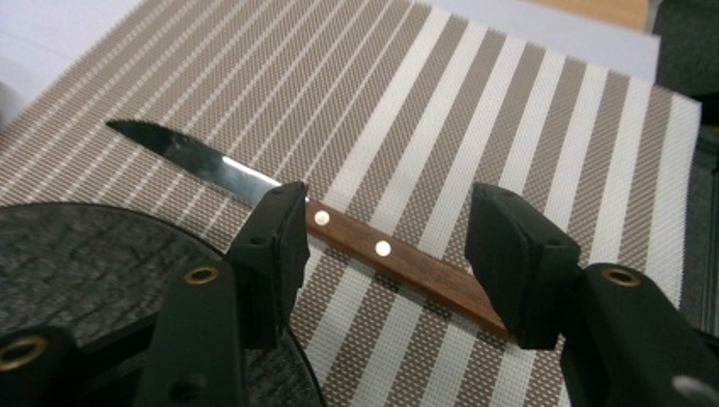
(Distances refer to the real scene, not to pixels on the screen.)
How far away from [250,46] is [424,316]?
16.1 cm

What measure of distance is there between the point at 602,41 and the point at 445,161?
127mm

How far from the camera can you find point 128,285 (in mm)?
128

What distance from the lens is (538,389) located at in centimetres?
13.5

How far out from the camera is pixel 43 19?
20.0cm

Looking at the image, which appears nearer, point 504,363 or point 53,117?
point 504,363

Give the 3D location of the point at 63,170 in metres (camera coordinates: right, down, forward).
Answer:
(-0.132, -0.015, 0.163)

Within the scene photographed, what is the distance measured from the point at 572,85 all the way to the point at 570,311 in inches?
6.28

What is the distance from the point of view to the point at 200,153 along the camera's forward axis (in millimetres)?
168

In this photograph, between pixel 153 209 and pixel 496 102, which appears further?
pixel 496 102

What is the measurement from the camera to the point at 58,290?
0.128 m

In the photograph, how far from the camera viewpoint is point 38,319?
126mm

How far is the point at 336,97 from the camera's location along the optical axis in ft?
0.599

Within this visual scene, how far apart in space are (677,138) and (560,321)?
0.553ft

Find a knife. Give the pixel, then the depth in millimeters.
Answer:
[339,233], 145 millimeters

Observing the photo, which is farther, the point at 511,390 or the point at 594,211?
the point at 594,211

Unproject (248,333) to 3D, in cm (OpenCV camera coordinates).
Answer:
(-2.3, 2.7, 7.6)

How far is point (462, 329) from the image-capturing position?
0.143 meters
